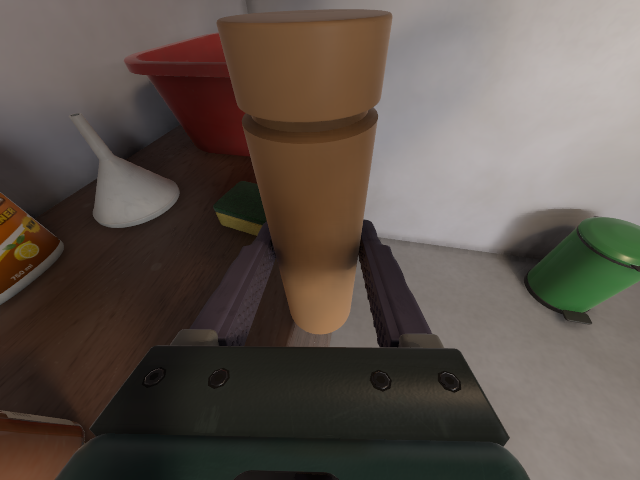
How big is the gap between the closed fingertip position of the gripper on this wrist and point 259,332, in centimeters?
11.8

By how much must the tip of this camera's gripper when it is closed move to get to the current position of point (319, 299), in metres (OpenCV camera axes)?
(0.001, 0.044, -0.022)

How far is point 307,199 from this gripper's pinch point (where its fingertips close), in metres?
0.078

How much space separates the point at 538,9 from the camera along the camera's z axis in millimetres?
634

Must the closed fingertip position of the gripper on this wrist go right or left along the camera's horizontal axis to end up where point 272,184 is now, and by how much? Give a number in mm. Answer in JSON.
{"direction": "left", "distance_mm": 17}

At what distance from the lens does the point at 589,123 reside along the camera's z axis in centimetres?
78.6

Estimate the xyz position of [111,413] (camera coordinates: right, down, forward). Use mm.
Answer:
(-43, 35, 48)

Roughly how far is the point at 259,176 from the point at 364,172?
0.042 meters

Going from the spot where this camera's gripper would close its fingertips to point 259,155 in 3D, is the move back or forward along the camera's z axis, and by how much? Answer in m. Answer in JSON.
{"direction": "back", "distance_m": 0.083}

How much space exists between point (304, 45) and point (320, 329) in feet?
0.555

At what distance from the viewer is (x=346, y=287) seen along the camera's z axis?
0.493 feet

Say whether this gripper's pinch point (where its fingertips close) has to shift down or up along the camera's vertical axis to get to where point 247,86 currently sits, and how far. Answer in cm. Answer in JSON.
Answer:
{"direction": "up", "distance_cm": 3.8}

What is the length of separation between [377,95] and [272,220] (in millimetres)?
65

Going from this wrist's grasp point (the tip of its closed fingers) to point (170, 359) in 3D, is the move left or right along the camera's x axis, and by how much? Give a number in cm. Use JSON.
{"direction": "left", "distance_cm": 3.6}

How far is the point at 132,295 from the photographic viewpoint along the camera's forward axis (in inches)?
9.79

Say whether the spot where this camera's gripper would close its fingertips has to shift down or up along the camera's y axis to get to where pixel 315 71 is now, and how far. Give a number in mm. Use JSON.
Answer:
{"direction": "up", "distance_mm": 37}

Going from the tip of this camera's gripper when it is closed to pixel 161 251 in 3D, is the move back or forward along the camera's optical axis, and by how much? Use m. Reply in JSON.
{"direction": "forward", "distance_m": 0.122}

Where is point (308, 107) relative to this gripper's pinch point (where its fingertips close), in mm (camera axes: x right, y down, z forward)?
(-2, -31, -101)

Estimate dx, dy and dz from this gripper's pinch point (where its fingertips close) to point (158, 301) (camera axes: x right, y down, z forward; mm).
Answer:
(-166, 70, 75)

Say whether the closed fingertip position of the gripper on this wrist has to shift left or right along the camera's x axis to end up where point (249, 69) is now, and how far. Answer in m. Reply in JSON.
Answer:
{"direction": "left", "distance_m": 0.018}
